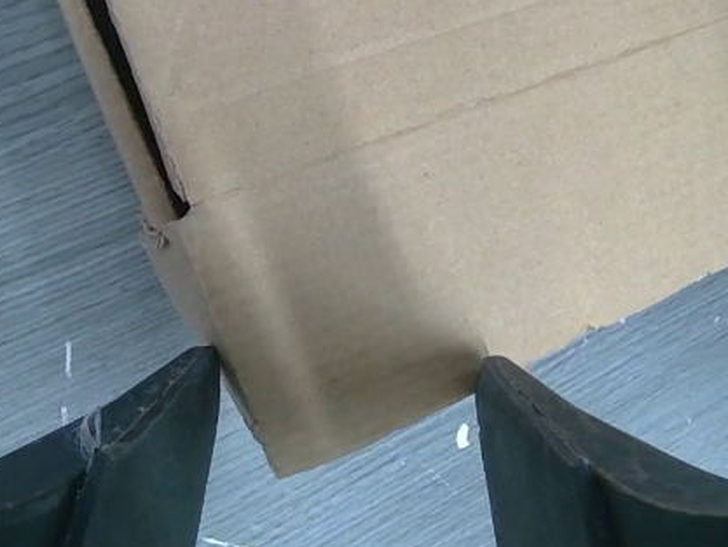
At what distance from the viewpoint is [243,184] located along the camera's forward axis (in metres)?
0.132

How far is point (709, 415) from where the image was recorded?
29.3 centimetres

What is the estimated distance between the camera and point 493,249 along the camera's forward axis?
14.9cm

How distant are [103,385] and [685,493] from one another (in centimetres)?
17.3

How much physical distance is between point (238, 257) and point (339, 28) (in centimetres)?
5.0

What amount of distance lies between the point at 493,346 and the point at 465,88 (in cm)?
5.6

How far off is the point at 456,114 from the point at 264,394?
7.0 cm

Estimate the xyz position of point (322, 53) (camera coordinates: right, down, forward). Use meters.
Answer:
(-0.008, -0.044, 0.136)

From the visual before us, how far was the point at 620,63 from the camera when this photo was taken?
158mm

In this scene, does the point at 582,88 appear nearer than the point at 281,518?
Yes

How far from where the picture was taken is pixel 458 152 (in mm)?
145

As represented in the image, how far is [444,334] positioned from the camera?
5.81 inches

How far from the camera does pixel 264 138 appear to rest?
5.23 inches

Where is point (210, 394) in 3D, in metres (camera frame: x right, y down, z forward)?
(-0.032, 0.025, 0.140)

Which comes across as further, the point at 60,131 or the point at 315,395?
the point at 60,131

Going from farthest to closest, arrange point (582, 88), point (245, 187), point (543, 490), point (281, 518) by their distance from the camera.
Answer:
point (281, 518) > point (582, 88) > point (245, 187) > point (543, 490)

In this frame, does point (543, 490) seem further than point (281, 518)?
No

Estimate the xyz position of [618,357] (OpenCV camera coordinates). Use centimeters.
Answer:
(10.0, 3.3, 27.1)

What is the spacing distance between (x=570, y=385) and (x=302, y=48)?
0.594ft

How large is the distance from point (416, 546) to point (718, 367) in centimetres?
14.9

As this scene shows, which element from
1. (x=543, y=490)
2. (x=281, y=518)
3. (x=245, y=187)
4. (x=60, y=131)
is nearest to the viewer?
(x=543, y=490)

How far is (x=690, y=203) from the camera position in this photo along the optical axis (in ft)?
0.546

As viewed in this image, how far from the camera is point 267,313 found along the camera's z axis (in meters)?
0.135
